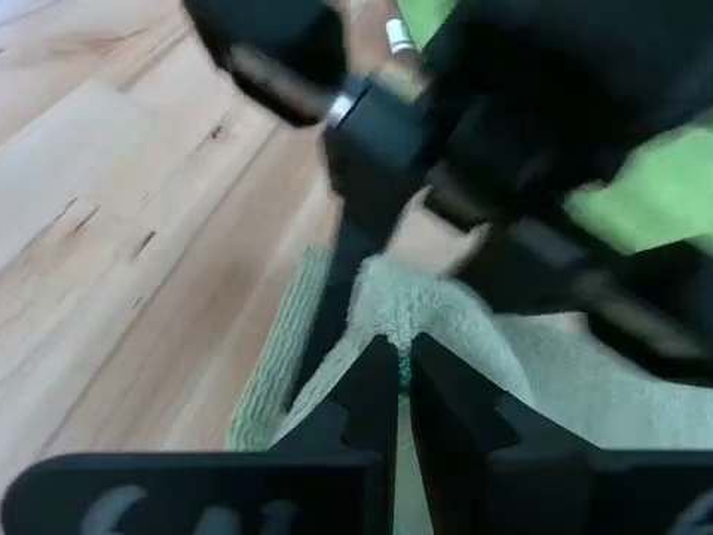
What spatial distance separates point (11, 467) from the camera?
14.5 cm

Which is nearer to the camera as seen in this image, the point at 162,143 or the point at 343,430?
the point at 343,430

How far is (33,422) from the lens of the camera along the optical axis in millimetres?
154

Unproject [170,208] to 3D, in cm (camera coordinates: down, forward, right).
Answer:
(-2.6, 21.4, -8.3)

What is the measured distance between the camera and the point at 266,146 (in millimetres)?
251

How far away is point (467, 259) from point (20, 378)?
15.3cm

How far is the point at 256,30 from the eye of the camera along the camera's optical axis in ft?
0.425

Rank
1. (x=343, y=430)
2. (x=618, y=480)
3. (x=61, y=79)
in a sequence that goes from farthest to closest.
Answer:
(x=61, y=79) > (x=343, y=430) > (x=618, y=480)

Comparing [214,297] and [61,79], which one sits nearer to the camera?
[214,297]

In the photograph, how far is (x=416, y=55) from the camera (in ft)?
1.099

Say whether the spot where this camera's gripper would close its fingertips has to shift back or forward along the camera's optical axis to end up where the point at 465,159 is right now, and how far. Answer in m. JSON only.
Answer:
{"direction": "forward", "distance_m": 0.019}

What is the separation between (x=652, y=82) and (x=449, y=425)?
6.9cm

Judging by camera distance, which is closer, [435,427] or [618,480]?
[618,480]

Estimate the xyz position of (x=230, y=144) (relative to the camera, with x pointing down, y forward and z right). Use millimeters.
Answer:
(-62, 246, -64)

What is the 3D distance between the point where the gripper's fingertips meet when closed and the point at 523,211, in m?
0.057

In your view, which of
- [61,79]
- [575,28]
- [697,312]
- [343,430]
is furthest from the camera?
[61,79]

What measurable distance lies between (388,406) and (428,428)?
16 millimetres

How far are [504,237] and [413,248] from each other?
0.329 feet

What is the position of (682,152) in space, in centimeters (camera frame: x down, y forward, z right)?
(-7.6, 31.5, 21.5)

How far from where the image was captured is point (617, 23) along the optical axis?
0.271 feet

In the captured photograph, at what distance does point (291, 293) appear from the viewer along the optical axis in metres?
0.204

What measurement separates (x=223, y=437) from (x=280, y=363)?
0.034 metres

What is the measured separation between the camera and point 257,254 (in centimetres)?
21.1

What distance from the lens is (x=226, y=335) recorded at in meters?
0.187

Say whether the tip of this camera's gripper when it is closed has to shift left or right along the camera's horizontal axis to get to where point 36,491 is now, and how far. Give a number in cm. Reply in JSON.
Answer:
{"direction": "left", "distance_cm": 3.4}

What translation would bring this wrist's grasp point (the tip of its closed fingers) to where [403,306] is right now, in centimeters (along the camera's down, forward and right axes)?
(-1.0, 1.8, 0.3)

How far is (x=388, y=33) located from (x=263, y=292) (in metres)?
0.229
